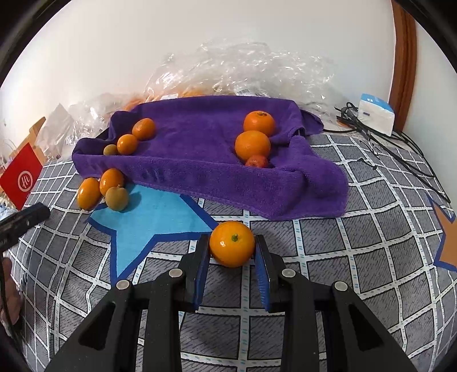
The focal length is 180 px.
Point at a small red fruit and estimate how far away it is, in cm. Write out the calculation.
Position in the image: (256, 161)
Endpoints: (247, 159), (268, 162)
Apparent span = √((268 − 247)² + (162 − 159)²) = 21 px
Actual span ≈ 2.0 cm
Depth = focal length × actual span ÷ apparent span = 180 × 2.0 ÷ 21 = 17.1 cm
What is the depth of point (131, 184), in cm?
19.0
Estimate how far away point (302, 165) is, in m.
0.131
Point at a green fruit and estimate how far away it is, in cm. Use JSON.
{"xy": [110, 149], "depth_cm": 21.9}
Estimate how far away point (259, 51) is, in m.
0.314
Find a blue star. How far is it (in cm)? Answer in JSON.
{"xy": [154, 215], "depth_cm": 15.8}
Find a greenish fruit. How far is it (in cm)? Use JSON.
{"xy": [116, 198], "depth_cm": 15.3}
